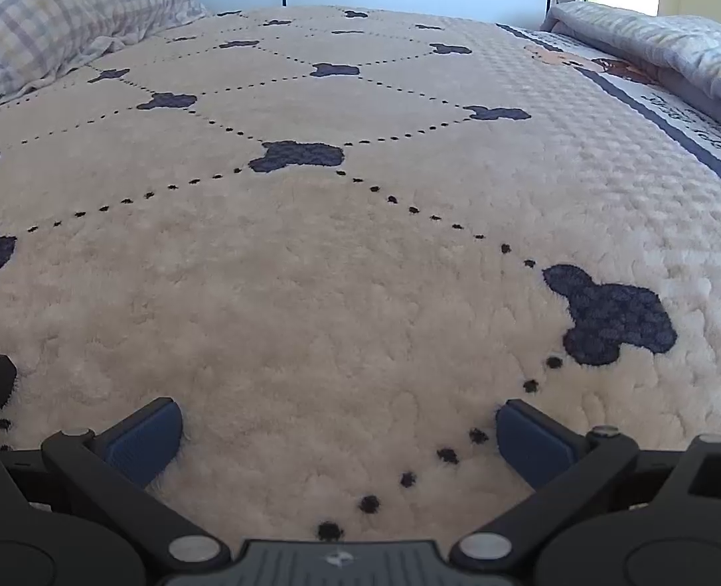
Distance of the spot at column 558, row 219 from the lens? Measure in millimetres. 248 millimetres
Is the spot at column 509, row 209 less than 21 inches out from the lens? yes
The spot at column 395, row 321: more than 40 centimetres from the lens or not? no
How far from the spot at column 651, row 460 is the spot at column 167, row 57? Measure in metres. 0.759 metres
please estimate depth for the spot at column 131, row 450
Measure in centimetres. 9.8 centimetres
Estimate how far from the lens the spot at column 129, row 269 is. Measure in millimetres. 202 millimetres
